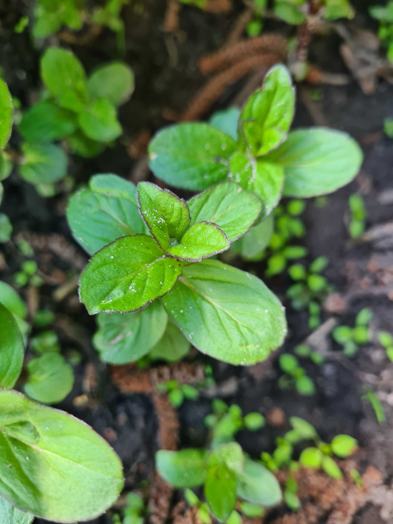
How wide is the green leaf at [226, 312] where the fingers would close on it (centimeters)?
Close to 2.3 centimeters.
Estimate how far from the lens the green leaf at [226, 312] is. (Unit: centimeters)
10.0 centimeters.
